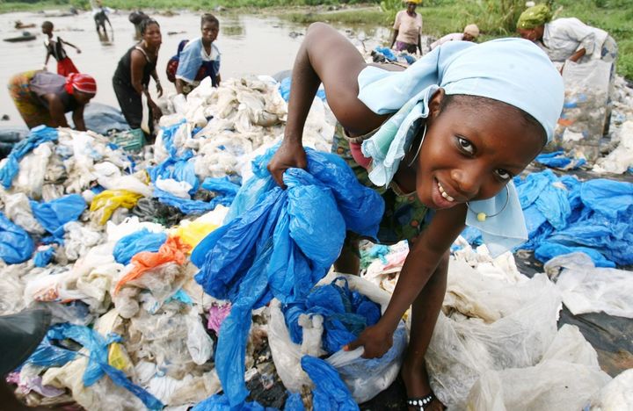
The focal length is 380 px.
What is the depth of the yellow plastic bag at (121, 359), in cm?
185.3
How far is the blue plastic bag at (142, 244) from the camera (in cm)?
230.2
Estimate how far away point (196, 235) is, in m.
2.364
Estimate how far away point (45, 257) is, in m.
2.672
